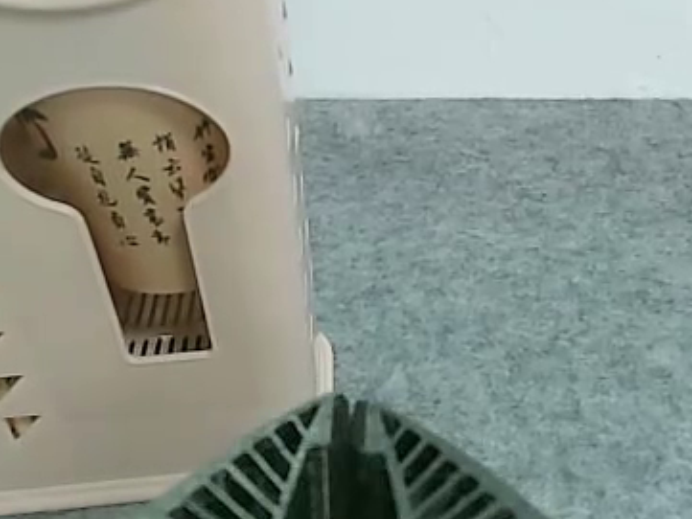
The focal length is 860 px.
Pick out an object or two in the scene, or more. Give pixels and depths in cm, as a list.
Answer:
- basket (16,276): 21.0 cm

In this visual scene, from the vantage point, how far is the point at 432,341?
307 millimetres

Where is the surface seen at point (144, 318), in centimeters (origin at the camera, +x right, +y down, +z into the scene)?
(-5.2, 1.5, 22.7)

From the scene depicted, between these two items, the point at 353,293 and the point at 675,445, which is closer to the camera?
the point at 675,445

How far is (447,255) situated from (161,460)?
0.146 meters

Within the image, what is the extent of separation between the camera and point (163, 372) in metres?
0.232

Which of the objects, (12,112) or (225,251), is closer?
(12,112)

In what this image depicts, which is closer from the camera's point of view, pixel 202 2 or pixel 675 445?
pixel 202 2

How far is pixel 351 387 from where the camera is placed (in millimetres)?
292

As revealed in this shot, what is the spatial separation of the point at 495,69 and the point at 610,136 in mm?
72

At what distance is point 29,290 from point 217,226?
0.160ft

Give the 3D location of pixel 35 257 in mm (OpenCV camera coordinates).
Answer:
(-72, 0, 206)

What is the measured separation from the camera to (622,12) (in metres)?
0.423

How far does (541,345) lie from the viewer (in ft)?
0.990

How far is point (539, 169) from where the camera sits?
398mm

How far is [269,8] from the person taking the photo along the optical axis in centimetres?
17.8

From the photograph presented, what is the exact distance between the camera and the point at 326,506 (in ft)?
0.397

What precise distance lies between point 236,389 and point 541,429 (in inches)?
3.91
